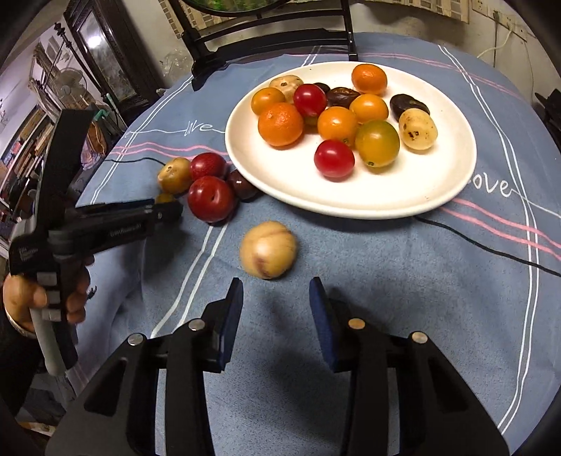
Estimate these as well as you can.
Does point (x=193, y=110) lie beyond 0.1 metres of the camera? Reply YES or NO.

YES

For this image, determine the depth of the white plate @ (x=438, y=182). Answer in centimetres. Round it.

It's roughly 14 centimetres from the lens.

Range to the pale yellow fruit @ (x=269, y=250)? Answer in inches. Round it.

Around 5 inches.

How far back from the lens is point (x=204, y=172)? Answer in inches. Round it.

It's 7 inches away.

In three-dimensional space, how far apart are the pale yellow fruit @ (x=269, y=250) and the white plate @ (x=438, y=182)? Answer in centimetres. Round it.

Looks like 14 centimetres.

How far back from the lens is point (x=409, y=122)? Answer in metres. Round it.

Maybe 0.14 metres.

